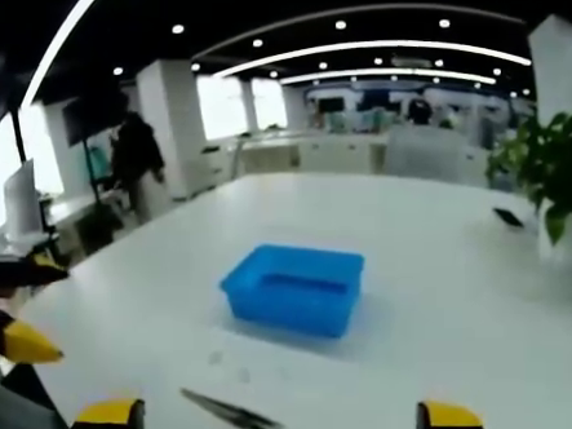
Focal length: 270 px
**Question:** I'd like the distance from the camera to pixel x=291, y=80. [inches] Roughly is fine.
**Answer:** Looks like 221 inches.

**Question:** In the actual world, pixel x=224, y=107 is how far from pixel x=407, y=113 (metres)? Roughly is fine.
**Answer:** Roughly 3.52 metres in a straight line.

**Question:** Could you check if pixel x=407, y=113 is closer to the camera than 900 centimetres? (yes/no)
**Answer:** Yes

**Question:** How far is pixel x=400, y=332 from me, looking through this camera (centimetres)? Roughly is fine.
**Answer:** Roughly 29 centimetres.

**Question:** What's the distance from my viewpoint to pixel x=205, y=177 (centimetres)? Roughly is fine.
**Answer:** Looks like 424 centimetres.

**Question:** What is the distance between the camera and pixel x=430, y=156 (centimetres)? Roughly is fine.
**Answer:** Roughly 144 centimetres from the viewpoint.

